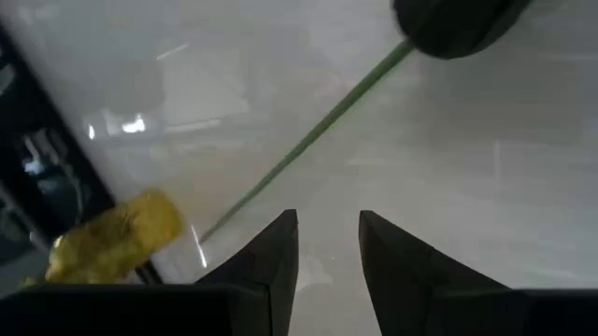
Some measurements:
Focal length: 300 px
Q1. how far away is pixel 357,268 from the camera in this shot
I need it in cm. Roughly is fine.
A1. 20 centimeters

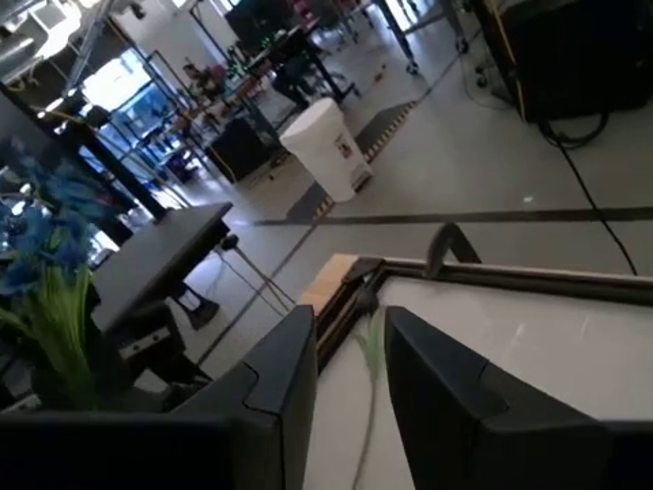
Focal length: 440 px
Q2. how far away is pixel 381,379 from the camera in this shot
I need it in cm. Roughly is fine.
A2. 58 centimeters

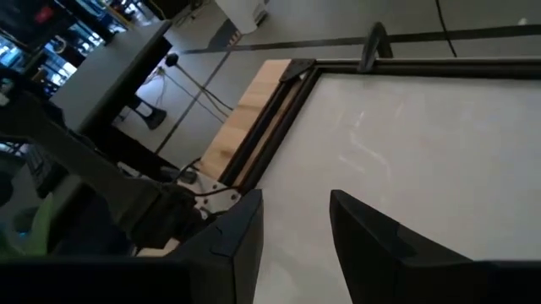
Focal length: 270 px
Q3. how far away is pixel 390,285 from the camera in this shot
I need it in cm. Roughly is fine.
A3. 6 centimeters

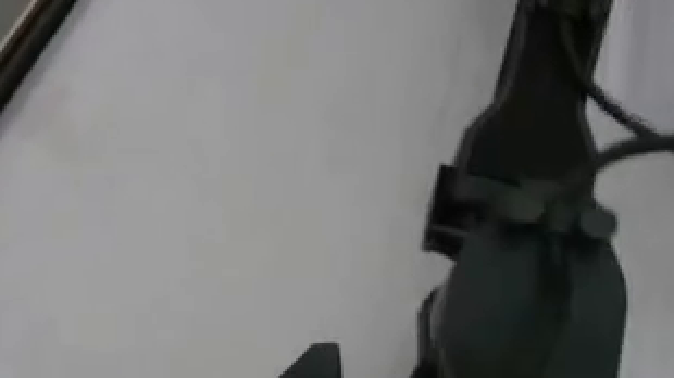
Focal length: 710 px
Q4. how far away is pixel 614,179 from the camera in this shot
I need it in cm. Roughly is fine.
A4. 54 centimeters

